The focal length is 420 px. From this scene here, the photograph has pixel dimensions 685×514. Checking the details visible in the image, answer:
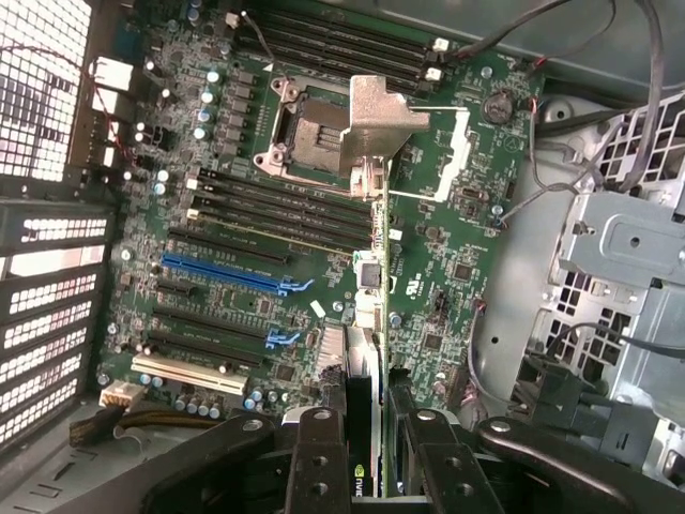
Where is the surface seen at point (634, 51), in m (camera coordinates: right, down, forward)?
(0.186, -0.133, 0.264)

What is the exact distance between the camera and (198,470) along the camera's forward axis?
8.6cm

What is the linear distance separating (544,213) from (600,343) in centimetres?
11.0

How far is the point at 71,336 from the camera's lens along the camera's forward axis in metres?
0.292

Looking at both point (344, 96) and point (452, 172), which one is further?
point (344, 96)

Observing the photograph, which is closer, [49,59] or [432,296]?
[49,59]

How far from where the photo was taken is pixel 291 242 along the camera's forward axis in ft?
1.040

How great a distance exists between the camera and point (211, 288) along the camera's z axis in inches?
12.66

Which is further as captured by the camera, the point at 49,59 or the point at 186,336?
the point at 186,336

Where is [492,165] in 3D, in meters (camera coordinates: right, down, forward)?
(0.114, -0.073, 0.315)

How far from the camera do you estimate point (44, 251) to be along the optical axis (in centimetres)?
24.3

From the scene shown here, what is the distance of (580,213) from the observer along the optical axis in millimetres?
241

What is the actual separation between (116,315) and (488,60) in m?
0.340

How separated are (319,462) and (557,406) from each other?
22.5cm

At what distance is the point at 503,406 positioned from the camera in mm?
339

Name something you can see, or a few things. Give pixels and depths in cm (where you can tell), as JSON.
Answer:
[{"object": "gpu", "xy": [363, 427]}, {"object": "drive cage", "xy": [622, 242], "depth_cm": 24.2}]

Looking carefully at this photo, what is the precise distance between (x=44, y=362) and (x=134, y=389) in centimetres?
6.9

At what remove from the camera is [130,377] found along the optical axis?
32.8 centimetres
